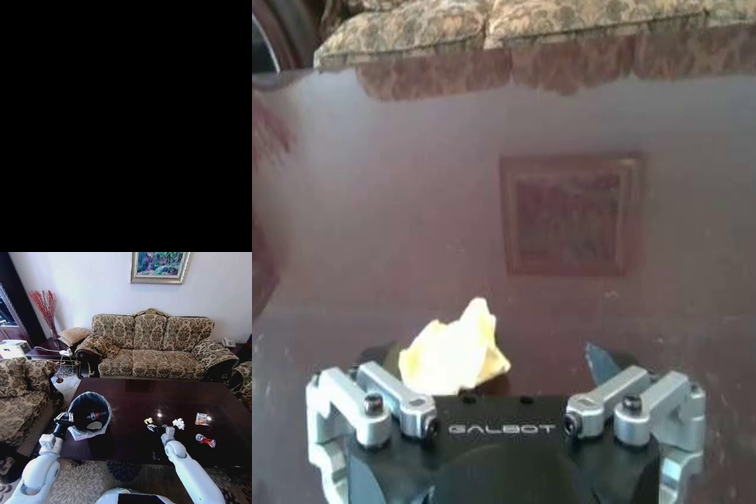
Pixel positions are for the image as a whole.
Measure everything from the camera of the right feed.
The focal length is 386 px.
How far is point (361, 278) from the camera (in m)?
0.318
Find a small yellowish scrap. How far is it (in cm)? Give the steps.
Location: (456, 350)
Edge pixels: (434, 320), (468, 388)
Apparent size = √((468 − 434)² + (388 − 320)²) = 76 px
Actual size ≈ 4.3 cm
Depth = focal length × actual size / apparent size = 386 × 4.3 / 76 = 21.8 cm
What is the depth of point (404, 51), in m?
1.089
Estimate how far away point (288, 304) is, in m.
0.308
